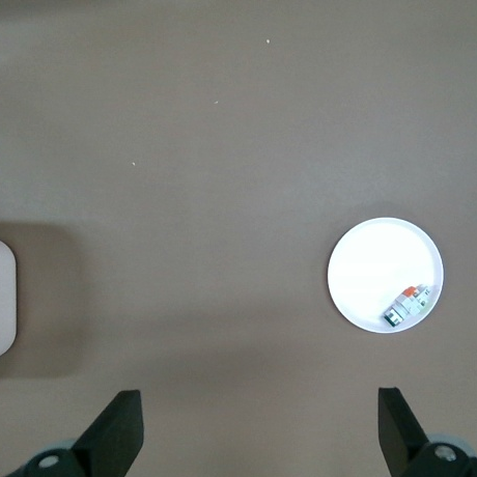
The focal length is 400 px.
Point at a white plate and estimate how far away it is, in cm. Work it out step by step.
Position in the image: (384, 256)
Endpoints: (328, 275), (443, 275)
Apparent size = 443 - 328 = 115 px
Actual size ≈ 18.5 cm
Depth = focal length × actual size / apparent size = 400 × 18.5 / 115 = 64.3 cm
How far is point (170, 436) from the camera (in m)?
0.67
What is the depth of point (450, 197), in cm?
65.1
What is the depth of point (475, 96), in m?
0.65
